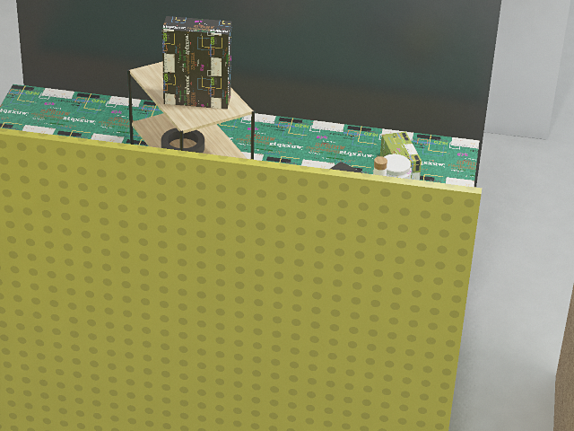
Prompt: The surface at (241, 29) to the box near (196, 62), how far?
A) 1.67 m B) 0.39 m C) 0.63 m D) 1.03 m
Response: C) 0.63 m

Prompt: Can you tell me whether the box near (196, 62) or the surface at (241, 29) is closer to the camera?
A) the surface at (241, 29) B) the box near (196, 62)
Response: B) the box near (196, 62)

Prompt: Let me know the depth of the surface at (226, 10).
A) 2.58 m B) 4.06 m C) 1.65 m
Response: B) 4.06 m

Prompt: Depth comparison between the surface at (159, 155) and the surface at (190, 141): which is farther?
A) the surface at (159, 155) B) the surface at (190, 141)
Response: B) the surface at (190, 141)

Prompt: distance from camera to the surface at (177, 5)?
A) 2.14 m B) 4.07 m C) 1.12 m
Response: B) 4.07 m

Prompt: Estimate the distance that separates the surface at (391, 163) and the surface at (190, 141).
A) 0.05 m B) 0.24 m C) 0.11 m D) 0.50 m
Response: D) 0.50 m

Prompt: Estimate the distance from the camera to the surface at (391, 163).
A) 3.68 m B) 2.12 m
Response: A) 3.68 m

